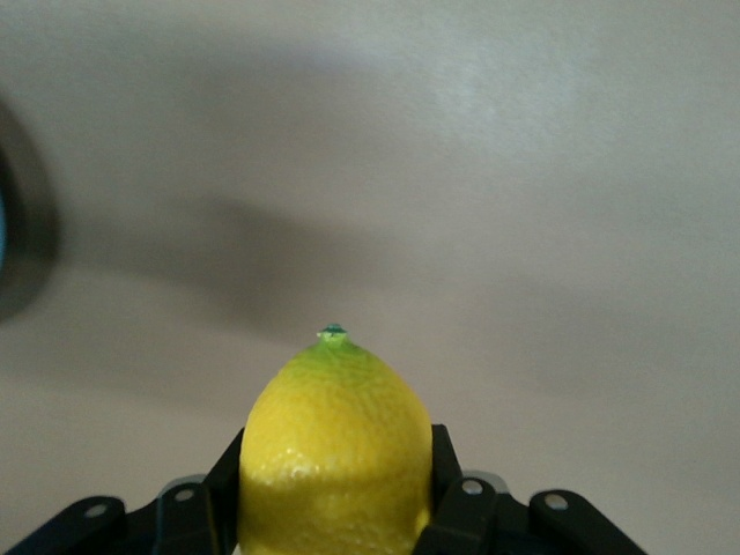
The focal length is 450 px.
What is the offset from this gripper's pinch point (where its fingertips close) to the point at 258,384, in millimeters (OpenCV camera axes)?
(-74, 18, 166)

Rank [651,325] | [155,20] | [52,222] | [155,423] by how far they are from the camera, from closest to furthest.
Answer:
[155,20] < [52,222] < [651,325] < [155,423]

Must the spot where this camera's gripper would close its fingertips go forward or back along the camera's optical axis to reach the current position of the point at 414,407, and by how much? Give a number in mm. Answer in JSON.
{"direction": "back", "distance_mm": 37}

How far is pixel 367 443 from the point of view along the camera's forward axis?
108 mm

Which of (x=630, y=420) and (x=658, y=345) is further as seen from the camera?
(x=630, y=420)

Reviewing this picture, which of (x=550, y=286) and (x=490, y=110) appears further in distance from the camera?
(x=550, y=286)

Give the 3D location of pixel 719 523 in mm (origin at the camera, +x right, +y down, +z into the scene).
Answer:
(307, 216, 394)

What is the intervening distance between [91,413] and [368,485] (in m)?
0.322

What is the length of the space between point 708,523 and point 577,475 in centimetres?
13.9

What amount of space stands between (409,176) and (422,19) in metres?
0.084

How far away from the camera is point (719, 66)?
248mm

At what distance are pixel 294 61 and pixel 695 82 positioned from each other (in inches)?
8.89

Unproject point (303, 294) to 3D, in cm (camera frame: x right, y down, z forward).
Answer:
(-4.6, 1.0, 30.1)

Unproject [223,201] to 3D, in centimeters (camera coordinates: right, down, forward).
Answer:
(-9.2, -4.8, 27.5)

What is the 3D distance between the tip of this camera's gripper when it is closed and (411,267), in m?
0.151

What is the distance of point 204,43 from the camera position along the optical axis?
24.0cm

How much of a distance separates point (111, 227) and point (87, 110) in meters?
0.069

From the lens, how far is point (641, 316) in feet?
1.017

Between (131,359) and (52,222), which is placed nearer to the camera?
(52,222)

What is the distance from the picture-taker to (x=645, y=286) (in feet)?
0.988

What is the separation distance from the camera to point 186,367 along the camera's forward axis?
323 mm

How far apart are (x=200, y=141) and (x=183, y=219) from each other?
0.050 meters

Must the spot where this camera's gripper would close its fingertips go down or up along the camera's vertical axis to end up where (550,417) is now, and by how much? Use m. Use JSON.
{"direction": "down", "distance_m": 0.048}

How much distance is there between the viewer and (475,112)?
256mm

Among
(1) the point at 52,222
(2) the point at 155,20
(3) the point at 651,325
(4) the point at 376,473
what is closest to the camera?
(4) the point at 376,473

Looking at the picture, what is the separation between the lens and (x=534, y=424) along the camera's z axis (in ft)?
1.139

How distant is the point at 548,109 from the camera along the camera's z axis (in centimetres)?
25.6
